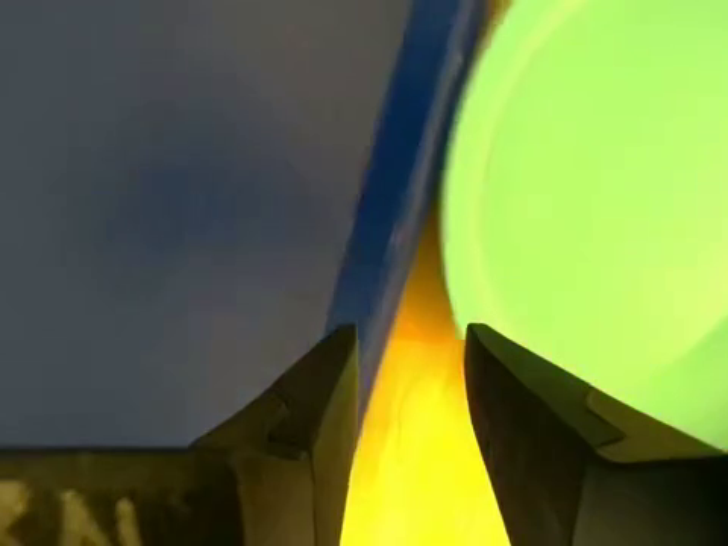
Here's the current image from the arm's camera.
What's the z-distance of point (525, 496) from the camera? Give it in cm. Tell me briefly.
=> The camera sees point (525, 496) at a depth of 7.7 cm.
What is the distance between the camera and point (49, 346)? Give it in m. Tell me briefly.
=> Point (49, 346) is at a depth of 0.174 m.
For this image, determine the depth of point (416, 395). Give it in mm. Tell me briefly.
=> Seen from the camera, point (416, 395) lies at a depth of 227 mm.
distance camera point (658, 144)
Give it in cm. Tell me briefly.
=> The distance from the camera to point (658, 144) is 22.0 cm.
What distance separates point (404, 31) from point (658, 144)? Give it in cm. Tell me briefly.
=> As the crow flies, point (404, 31) to point (658, 144) is 12.6 cm.
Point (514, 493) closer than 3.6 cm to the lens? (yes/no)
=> no
